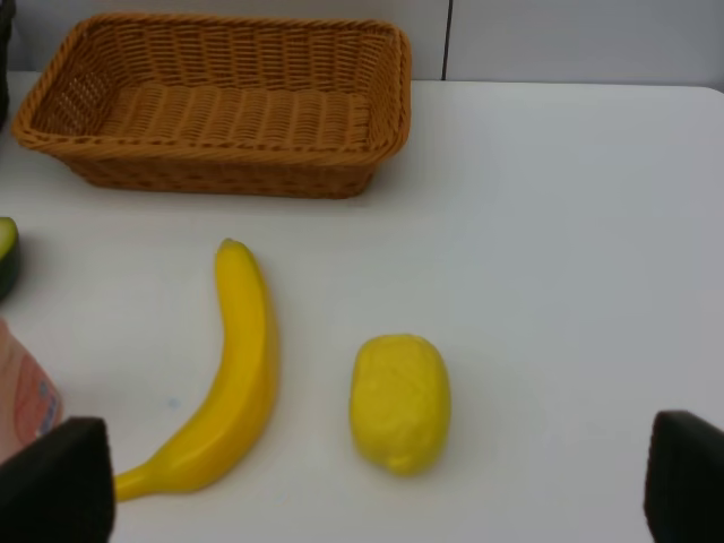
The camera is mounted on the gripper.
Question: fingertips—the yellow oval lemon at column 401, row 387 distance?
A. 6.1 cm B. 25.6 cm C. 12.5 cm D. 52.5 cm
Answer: B

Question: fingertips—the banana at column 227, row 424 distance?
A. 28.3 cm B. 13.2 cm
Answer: A

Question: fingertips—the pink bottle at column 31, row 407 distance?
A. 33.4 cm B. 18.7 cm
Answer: A

